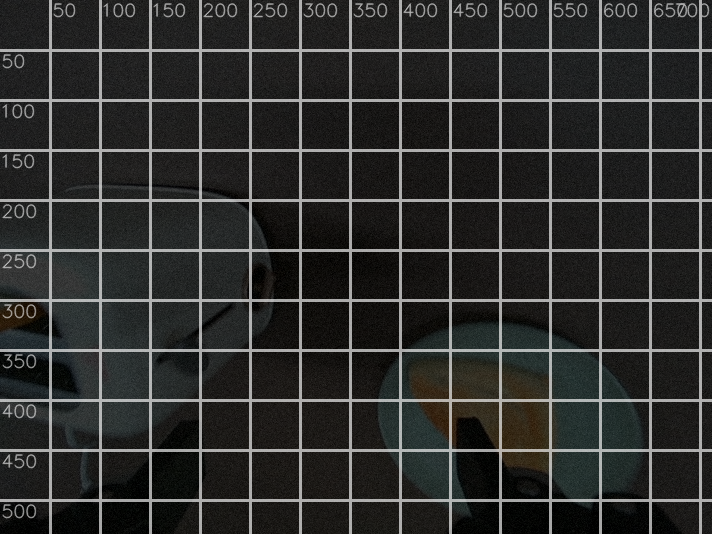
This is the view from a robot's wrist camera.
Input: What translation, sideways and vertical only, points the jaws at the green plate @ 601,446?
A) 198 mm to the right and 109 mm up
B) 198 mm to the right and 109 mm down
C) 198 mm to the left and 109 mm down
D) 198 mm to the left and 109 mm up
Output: B) 198 mm to the right and 109 mm down
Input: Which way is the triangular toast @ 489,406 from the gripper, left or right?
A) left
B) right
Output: B) right
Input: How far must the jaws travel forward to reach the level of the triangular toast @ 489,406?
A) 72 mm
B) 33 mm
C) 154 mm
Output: C) 154 mm
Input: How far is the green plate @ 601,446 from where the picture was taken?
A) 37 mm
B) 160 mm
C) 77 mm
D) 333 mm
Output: D) 333 mm
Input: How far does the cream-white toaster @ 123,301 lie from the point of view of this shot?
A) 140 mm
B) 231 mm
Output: B) 231 mm
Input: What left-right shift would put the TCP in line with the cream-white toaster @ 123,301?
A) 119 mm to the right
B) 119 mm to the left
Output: B) 119 mm to the left
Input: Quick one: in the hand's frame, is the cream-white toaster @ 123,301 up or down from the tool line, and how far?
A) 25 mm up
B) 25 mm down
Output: A) 25 mm up
